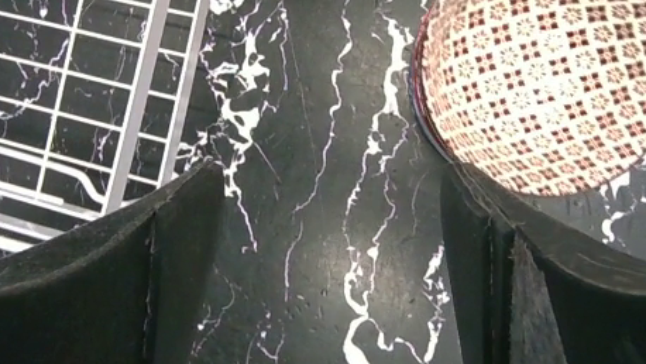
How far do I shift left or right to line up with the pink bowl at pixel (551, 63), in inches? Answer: Right 4.1in
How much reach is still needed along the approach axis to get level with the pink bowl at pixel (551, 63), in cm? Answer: ~10.7cm
